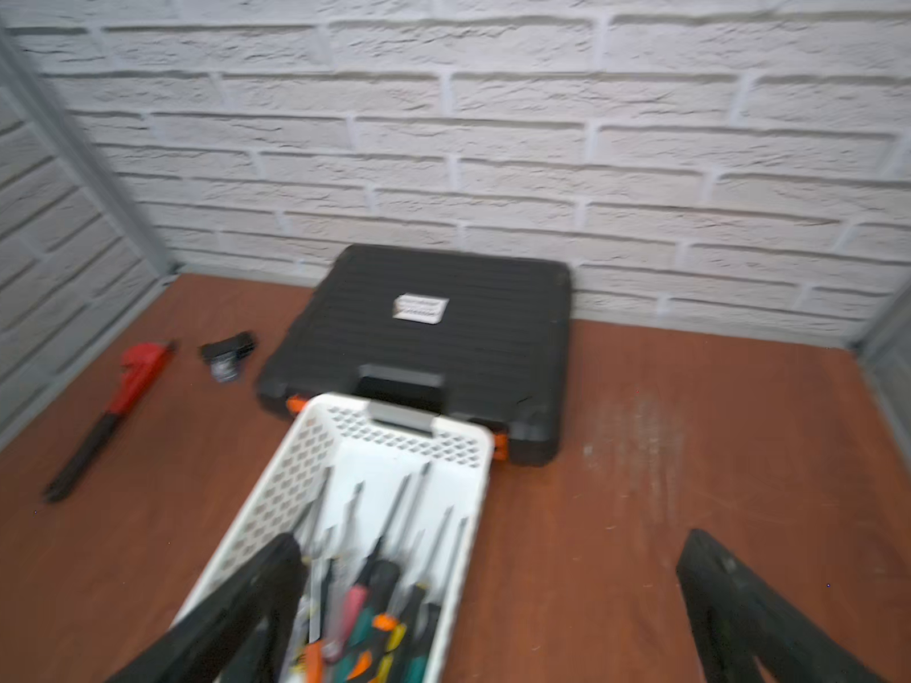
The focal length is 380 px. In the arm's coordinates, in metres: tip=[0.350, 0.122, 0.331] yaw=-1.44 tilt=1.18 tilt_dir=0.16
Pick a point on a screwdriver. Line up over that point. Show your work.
Screwdriver: at (422, 648)
Where the gripper would land: (514, 650)
Gap right in the image ≈ -0.079 m
Gap up in the image ≈ 0.001 m
Image right, in the arm's axes = (cos(yaw), sin(yaw)) = (cos(-1.44), sin(-1.44)) = (0.130, -0.991)
Image up, in the arm's axes = (-sin(yaw), cos(yaw)) = (0.991, 0.130)
Move = gap right · image right + gap up · image up = -0.079 · (0.130, -0.991) + 0.001 · (0.991, 0.130) = (-0.009, 0.078) m
Target = tip + move = (0.350, 0.122) + (-0.009, 0.078) = (0.341, 0.200) m
Distance to move = √((-0.009)² + 0.078²) = 0.079 m
Lined up before the move (within 0.02 m)? 0.079 ≥ 0.02, so no
